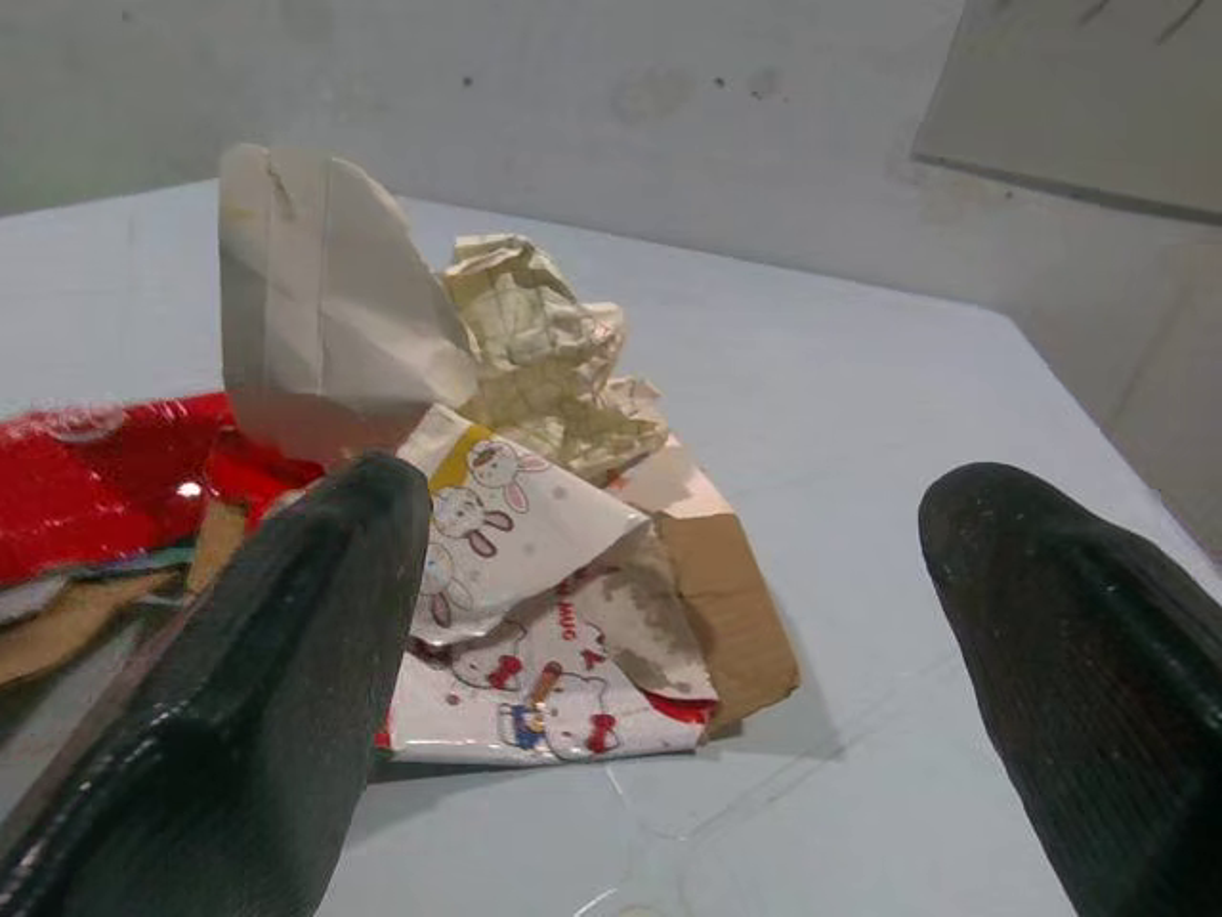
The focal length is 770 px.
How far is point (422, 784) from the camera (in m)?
0.202
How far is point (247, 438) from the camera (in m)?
0.246
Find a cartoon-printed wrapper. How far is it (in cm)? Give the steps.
Position in the image: (520, 524)
Edge pixels: (433, 645), (537, 458)
Size in pixels = sqrt((537 - 433)^2 + (645 - 458)^2) = 214 px
True size ≈ 6.0 cm
Distance = focal length * true size / size in pixels = 770 * 6.0 / 214 = 21.6 cm
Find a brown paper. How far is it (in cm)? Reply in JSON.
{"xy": [44, 640], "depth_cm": 19.7}
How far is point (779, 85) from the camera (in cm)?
76.7
